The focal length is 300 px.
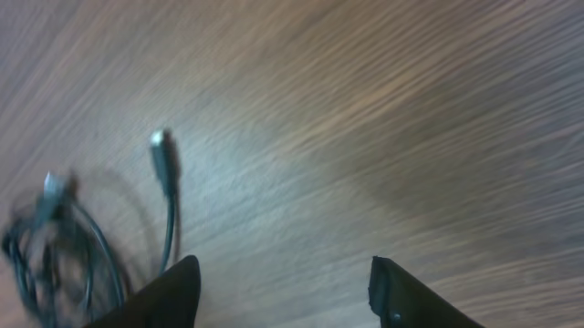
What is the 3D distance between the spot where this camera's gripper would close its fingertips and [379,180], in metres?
0.068

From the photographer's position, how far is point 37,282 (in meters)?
0.260

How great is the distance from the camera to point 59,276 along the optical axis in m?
0.247

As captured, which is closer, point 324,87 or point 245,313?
point 324,87

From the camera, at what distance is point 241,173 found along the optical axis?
16.6cm

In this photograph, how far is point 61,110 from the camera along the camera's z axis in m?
0.208

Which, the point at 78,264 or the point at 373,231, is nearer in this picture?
the point at 373,231

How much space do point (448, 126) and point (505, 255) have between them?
6.2 centimetres

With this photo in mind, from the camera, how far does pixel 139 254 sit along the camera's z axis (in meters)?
0.208

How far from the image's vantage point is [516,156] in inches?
4.71

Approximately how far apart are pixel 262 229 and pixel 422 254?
8.4 centimetres

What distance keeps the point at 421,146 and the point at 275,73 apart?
7.8 centimetres

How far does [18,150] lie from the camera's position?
0.234 metres

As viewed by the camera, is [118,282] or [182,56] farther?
[118,282]

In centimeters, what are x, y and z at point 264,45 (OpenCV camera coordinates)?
(-1.2, -5.9, 14.8)

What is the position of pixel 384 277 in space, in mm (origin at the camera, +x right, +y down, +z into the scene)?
(28, 33, 85)

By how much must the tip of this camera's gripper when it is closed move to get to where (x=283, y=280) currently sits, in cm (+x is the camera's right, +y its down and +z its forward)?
(-0.3, 3.3, 7.5)

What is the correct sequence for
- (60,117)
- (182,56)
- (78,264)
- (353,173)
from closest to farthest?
1. (353,173)
2. (182,56)
3. (60,117)
4. (78,264)

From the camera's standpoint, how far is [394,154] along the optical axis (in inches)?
5.36

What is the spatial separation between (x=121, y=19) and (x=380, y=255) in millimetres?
198

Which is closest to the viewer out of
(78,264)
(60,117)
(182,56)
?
(182,56)

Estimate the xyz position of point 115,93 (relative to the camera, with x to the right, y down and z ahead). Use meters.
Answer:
(-0.111, -0.045, 0.188)

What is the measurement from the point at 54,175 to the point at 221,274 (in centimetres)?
15.5

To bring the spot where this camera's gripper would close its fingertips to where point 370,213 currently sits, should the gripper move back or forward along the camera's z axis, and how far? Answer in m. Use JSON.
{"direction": "forward", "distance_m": 0.050}

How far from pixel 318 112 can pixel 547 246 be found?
0.369 ft

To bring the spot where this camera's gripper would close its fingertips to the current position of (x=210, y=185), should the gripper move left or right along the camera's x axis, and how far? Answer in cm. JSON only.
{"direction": "left", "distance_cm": 4.6}

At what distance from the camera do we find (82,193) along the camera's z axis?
21.6cm
